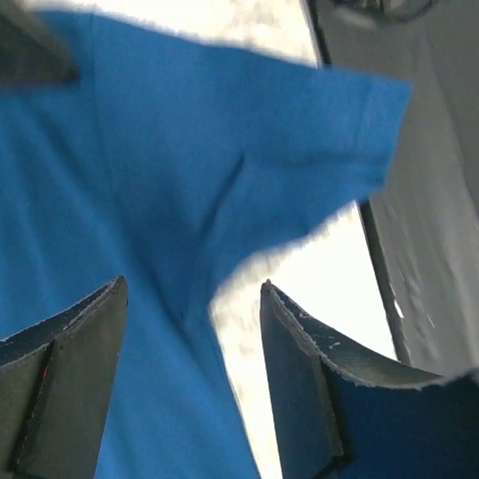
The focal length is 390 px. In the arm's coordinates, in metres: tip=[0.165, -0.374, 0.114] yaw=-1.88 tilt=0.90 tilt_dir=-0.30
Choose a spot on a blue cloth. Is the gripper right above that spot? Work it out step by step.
Blue cloth: at (191, 157)
Going straight down, the gripper lands at: (202, 273)
Gap right in the picture ≈ -0.008 m
Gap up in the picture ≈ 0.073 m
Picture right, in the arm's axes = (cos(yaw), sin(yaw)) = (cos(-1.88), sin(-1.88)) = (-0.304, -0.953)
Picture up, in the arm's axes = (-sin(yaw), cos(yaw)) = (0.953, -0.304)
Move = gap right × picture right + gap up × picture up = -0.008 × (-0.304, -0.953) + 0.073 × (0.953, -0.304) = (0.072, -0.015) m
New position = tip + move = (0.165, -0.374) + (0.072, -0.015) = (0.237, -0.389) m
Distance to move = √(0.072² + (-0.015)²) = 0.074 m
Lined up (within 0.02 m)? 0.074 ≥ 0.02, so no
